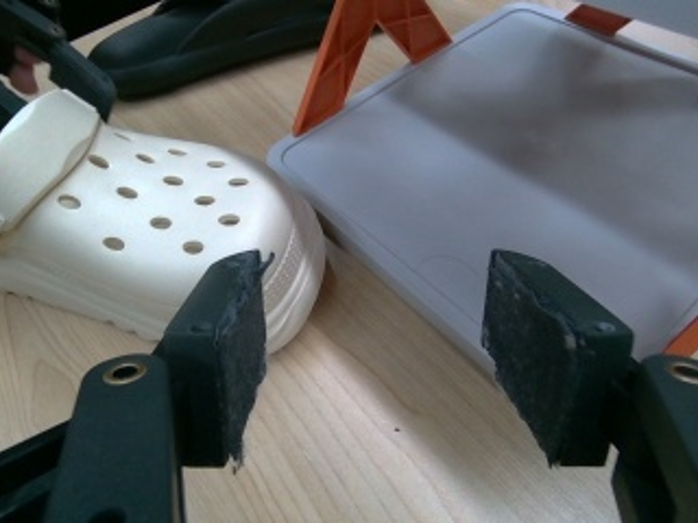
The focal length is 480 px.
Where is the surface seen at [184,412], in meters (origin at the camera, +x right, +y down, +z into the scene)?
(-0.025, 0.023, 0.070)

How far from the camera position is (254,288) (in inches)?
3.47

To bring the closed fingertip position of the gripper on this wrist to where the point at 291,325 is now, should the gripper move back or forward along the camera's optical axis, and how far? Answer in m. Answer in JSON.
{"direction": "forward", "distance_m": 0.106}

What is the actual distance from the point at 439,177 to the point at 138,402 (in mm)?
243

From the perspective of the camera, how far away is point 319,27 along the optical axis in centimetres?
37.9

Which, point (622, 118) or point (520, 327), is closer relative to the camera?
point (520, 327)

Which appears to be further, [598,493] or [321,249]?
[321,249]

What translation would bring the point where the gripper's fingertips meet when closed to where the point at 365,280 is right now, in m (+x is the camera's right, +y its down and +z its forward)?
(0.003, 0.003, 0.140)

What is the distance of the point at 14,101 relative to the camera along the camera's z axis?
21.0 cm

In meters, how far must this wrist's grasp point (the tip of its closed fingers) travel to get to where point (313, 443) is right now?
0.12

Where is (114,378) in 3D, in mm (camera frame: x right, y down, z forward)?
(-34, 17, 67)

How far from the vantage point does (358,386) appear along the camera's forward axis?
0.715 feet

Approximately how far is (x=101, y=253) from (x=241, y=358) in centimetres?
14.9

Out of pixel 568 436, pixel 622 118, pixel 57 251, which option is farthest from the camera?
pixel 622 118

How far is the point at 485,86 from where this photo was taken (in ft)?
1.07

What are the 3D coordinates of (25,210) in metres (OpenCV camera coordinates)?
(-0.137, -0.022, 0.196)

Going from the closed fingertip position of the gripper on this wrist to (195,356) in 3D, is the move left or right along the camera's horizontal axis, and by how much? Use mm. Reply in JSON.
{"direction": "left", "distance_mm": 29}

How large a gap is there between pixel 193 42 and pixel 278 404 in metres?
0.28

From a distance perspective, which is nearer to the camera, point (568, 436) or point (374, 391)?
point (568, 436)

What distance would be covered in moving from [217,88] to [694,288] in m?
0.34

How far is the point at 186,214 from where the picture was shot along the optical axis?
20.2cm

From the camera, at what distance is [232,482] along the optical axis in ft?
0.65

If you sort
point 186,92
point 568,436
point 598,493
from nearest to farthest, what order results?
point 568,436
point 598,493
point 186,92

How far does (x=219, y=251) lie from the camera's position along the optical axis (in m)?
0.19

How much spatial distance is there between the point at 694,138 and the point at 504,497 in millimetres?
236

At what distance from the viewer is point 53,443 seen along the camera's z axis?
0.209ft

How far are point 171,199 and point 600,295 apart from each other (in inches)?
7.96
